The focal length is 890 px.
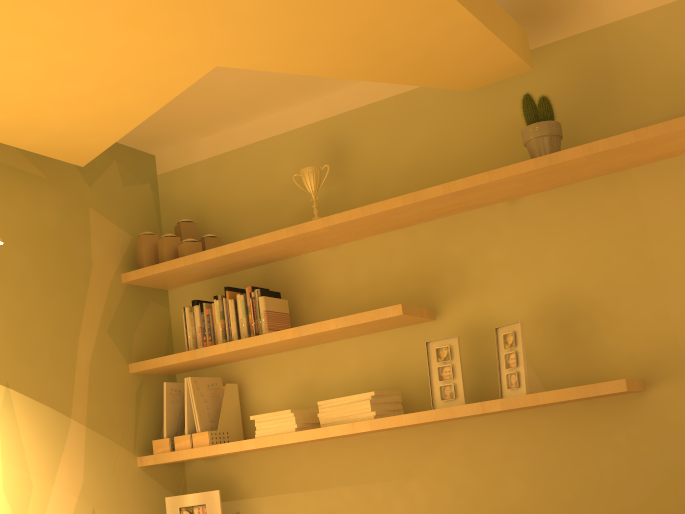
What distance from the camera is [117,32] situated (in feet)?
8.75

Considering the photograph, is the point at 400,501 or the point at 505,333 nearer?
the point at 505,333

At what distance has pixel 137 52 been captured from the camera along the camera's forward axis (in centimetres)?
280

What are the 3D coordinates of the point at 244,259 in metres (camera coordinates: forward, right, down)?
(3.81, -0.42, 0.01)

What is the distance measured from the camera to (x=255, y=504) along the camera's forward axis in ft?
12.5

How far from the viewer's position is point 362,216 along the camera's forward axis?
338 centimetres

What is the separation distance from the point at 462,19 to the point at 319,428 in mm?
1569

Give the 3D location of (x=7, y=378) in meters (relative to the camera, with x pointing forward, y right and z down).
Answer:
(3.32, -1.23, 0.45)

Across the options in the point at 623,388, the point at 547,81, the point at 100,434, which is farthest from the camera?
the point at 100,434

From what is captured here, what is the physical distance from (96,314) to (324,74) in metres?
1.47

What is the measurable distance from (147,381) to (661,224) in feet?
7.42

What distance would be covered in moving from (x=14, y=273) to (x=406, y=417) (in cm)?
159

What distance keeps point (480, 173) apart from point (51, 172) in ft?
5.87

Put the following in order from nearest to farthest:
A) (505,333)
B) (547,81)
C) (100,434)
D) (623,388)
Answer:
(623,388)
(505,333)
(547,81)
(100,434)

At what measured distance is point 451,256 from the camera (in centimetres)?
350

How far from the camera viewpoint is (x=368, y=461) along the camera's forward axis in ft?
11.7

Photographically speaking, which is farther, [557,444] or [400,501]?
[400,501]

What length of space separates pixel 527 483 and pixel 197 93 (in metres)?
2.04

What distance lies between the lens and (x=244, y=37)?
110 inches

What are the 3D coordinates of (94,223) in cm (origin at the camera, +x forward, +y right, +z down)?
(389, -106, -14)

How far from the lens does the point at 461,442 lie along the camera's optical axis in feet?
11.1

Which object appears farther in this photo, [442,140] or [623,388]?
[442,140]

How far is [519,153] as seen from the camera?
134 inches
